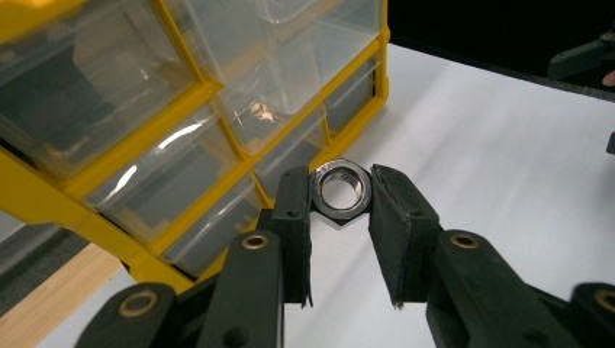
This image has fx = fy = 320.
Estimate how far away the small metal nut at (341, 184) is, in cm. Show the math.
Real span ≈ 2.0 cm
Opposite edges: (341, 158), (341, 225)
Span in pixels = 225 - 158 = 67 px
Distance from the camera = focal length · real span / span in pixels = 320 · 2.0 / 67 = 9.6 cm
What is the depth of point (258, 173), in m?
0.336
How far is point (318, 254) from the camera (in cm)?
37.4
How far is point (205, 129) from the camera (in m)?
0.258
